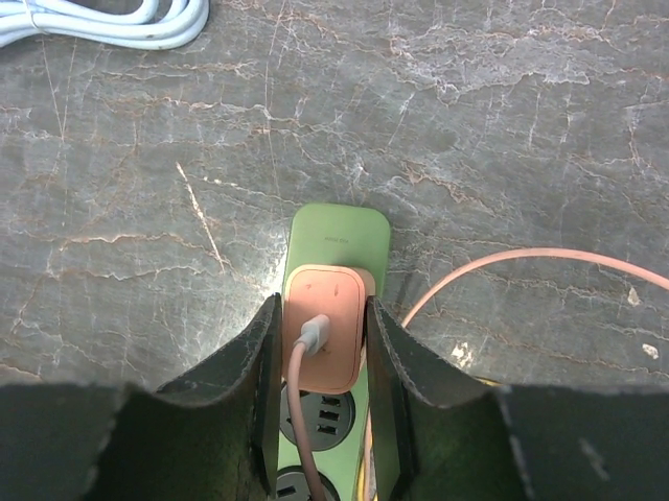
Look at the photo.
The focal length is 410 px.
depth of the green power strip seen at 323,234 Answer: roughly 7.2 inches
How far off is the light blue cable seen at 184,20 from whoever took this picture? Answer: roughly 8.4 inches
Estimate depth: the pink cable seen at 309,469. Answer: roughly 4.4 inches
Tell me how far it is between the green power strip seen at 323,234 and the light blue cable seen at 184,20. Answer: roughly 5.5 inches
